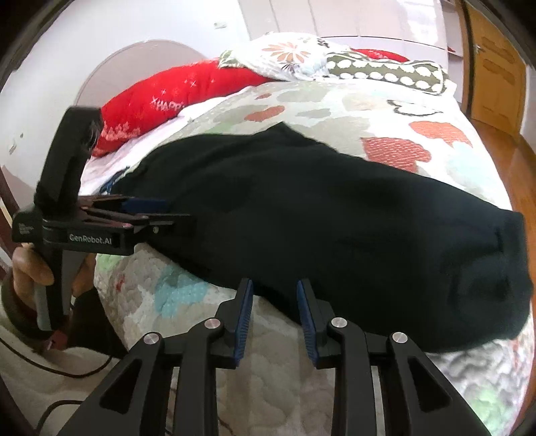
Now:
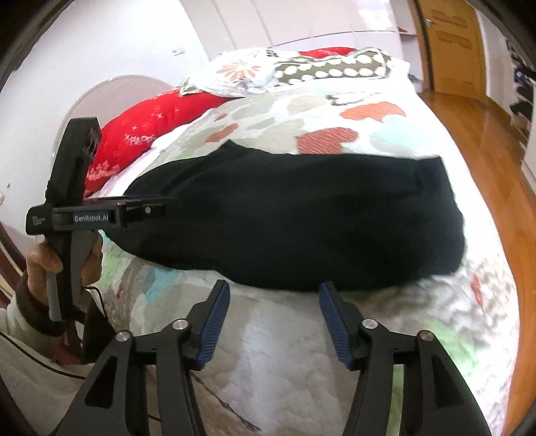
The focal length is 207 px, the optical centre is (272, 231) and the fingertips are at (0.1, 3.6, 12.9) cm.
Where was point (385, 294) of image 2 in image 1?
[455, 355]
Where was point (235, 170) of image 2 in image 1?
[296, 161]
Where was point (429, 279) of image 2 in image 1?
[491, 342]
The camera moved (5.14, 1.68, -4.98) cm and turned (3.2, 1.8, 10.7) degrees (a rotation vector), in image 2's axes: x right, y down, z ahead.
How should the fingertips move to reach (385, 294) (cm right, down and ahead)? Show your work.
Same point in image 1: (455, 355)
Lens distortion: too large to triangulate
Depth by eye ~ 12.4 cm
Right of the camera ~ 7.8 cm
Down from the camera ~ 4.4 cm
Offset = (right, down, depth) - fingertips = (7.8, 4.4, 12.4) - (0.1, 3.6, 12.9) = (7.7, 0.8, -0.5) cm
If I closed now, would that point be between the fingertips? no
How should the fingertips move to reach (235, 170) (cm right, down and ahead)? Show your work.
Same point in image 1: (296, 161)
Lens distortion: small
Corrected for the turn = (296, 161) rotated by (-3.2, -1.8, -10.7) degrees = (277, 171)
Shift in x = 277 - 235 = 42 px
Pixels from centre = 277 - 272 = 5 px
Depth = (focal length * move right - pixels from centre * move ahead) / shift = (207 * 5.14 - 5 * (-4.98)) / 42 = (1063.98 - (-24.9)) / 42 = 1088.88 / 42 = 25.9 cm
Right of the camera ~ -4.9 cm
Down from the camera ~ -8.0 cm
Offset = (right, down, depth) - fingertips = (-4.9, -8.0, 25.9) - (0.1, 3.6, 12.9) = (-5.0, -11.6, 13.0) cm
If I closed now, would that point be between the fingertips? no
